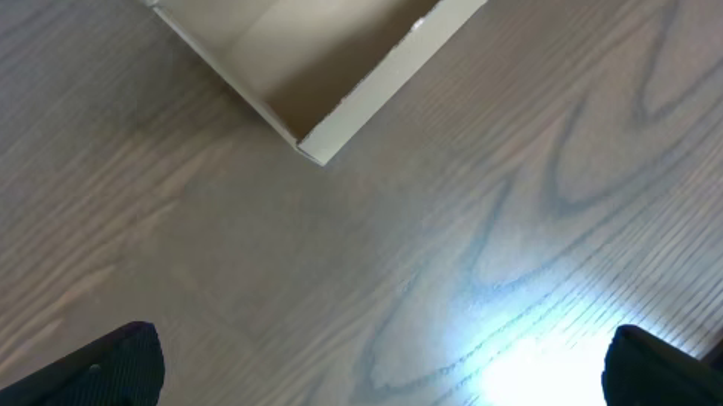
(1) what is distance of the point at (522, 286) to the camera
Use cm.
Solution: 37.6
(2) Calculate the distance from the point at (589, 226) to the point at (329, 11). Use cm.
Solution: 27.5
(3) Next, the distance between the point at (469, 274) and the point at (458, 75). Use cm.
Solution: 16.1
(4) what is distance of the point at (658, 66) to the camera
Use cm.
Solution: 37.2
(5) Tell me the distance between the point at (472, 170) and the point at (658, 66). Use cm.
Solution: 17.1
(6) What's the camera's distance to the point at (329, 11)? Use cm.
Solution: 39.9
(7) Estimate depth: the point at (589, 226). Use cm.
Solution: 37.3
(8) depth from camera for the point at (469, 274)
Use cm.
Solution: 38.1
